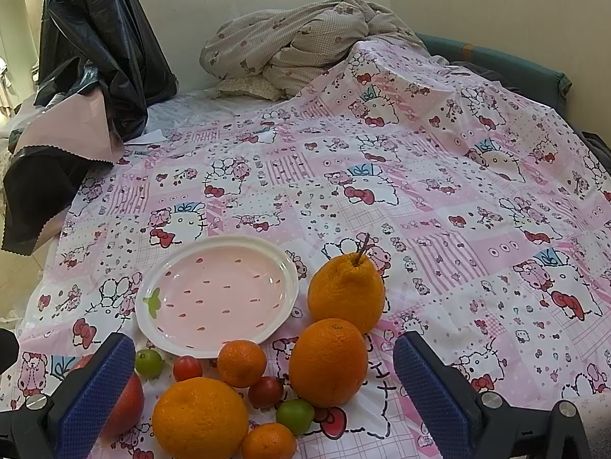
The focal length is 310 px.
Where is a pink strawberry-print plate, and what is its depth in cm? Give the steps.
Pixel: (221, 289)
Endpoints: (137, 322), (295, 269)
Span in pixels = sqrt((295 - 137)^2 + (322 - 269)^2) = 167 px
True span ≈ 20.0 cm
Depth = focal length * true span / span in pixels = 310 * 20.0 / 167 = 37.1 cm
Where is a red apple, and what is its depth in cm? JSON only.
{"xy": [125, 413], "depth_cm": 23.3}
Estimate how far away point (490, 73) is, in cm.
76.2
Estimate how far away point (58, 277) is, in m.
0.45
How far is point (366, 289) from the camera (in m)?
0.28
